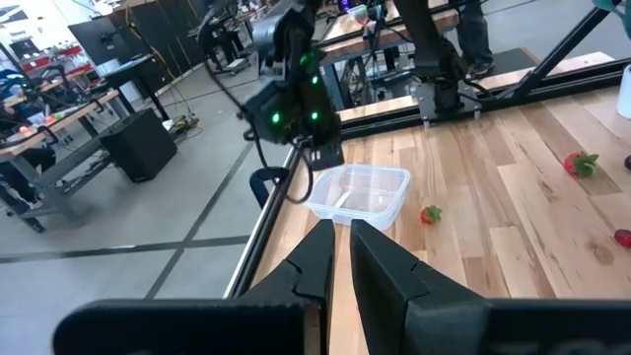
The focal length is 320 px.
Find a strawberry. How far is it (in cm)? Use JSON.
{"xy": [579, 163], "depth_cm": 47.1}
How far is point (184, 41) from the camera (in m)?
5.27
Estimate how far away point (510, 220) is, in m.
0.45
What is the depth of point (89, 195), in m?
3.54
